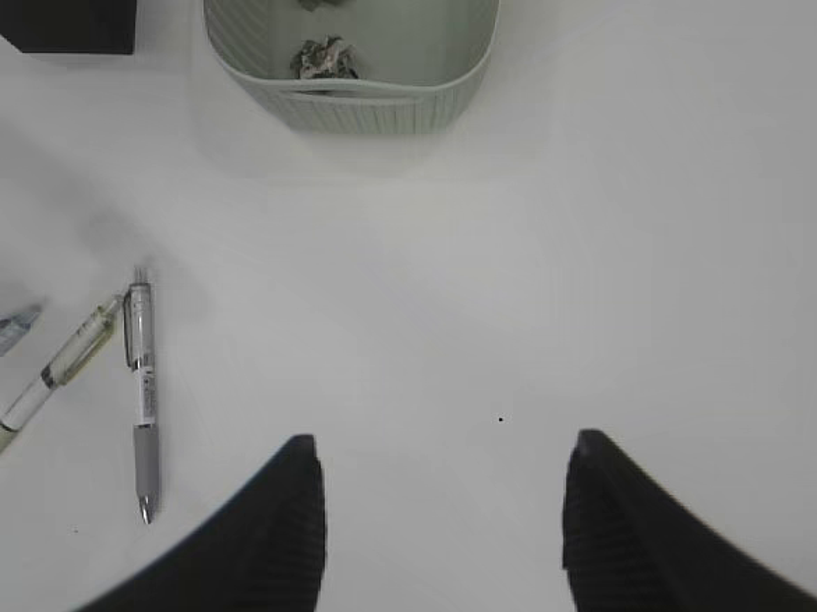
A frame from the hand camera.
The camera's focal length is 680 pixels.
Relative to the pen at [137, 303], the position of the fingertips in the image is lower.
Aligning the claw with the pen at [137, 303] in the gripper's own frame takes 0.177 meters to the left and 0.094 meters down.
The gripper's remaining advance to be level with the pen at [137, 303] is 0.280 meters.
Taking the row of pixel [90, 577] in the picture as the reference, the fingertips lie above it.
